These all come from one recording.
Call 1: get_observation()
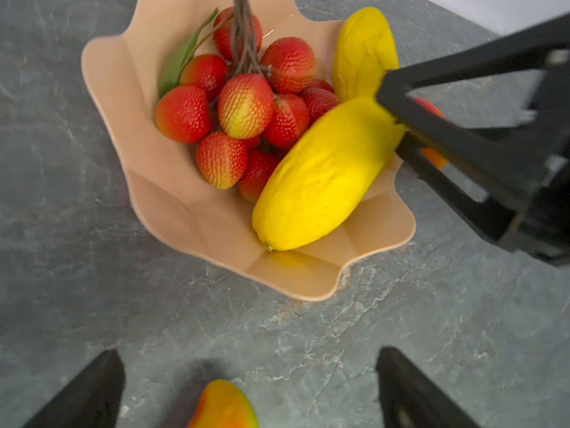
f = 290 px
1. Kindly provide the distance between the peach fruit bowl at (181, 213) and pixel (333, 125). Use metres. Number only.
0.110
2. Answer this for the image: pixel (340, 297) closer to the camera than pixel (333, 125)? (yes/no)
no
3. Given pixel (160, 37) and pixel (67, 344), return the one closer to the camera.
pixel (67, 344)
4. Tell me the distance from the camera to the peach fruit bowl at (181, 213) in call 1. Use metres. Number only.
0.176
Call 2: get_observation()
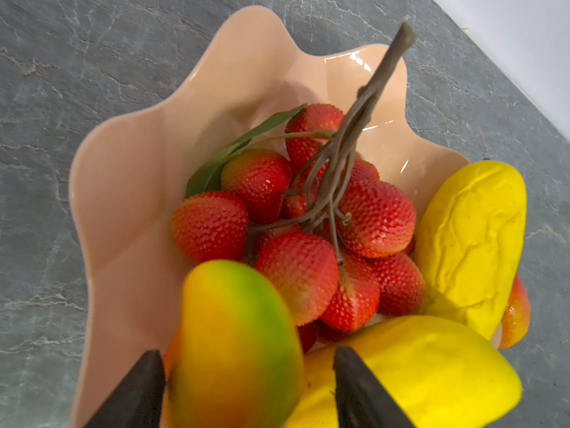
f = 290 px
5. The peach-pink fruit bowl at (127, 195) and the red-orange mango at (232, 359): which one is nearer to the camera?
red-orange mango
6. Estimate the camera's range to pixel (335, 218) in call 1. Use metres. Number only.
0.193
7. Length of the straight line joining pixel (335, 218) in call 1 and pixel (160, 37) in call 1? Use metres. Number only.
0.174
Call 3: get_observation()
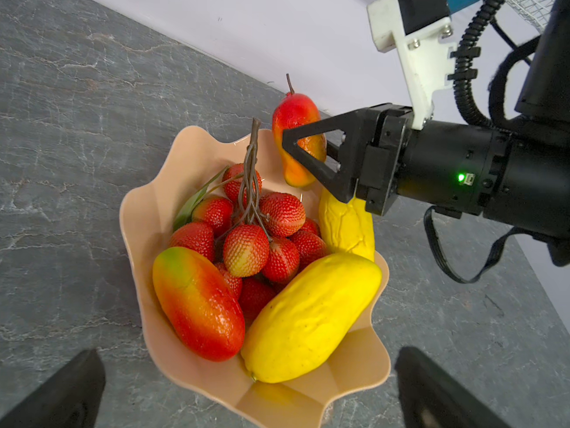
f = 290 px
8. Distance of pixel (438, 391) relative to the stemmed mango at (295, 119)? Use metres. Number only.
0.221
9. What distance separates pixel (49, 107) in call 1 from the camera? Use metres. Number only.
0.188
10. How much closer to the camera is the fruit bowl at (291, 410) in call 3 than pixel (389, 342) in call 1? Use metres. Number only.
0.072
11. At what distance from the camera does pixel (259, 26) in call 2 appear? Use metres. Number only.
0.138
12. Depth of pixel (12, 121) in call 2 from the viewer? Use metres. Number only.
0.131
